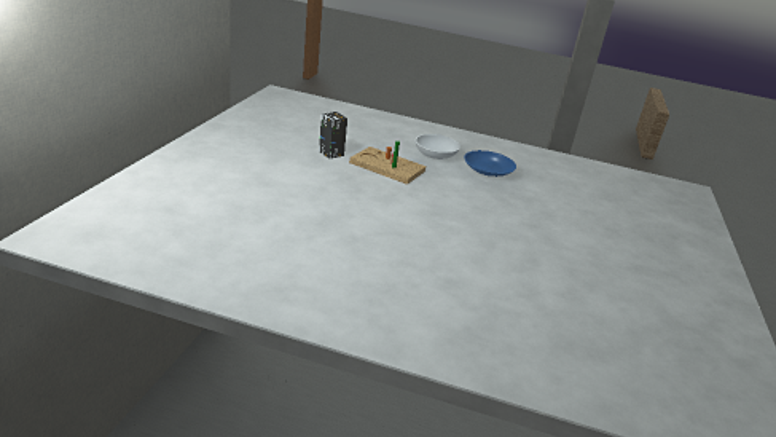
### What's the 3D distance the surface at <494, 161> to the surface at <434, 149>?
13.1 centimetres.

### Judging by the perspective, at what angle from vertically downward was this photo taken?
60°.

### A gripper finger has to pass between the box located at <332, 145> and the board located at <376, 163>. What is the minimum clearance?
2.4 centimetres.

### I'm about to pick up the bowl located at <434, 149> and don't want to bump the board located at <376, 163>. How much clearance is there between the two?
4.5 centimetres.

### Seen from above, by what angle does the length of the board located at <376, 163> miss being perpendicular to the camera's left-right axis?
64°.

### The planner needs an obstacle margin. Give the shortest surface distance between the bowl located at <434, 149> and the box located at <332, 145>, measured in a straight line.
15.1 centimetres.

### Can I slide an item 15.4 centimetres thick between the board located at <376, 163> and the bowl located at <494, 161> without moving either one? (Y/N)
N.

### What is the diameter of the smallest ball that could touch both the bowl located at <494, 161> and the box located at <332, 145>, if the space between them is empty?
24.1 centimetres.

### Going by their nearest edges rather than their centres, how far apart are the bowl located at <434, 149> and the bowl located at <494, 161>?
1.6 centimetres.

